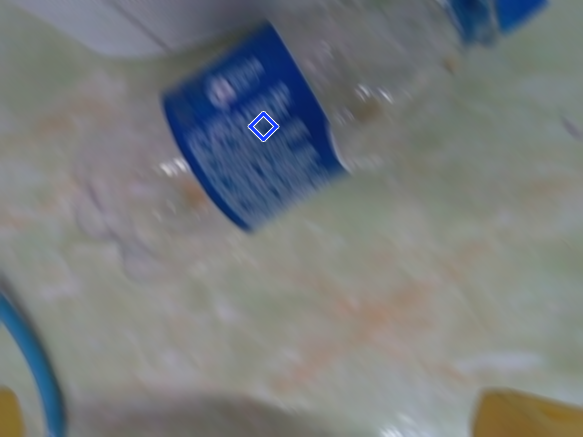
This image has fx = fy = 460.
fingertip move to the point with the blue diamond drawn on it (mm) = right: 4; up: 38; forward: 60
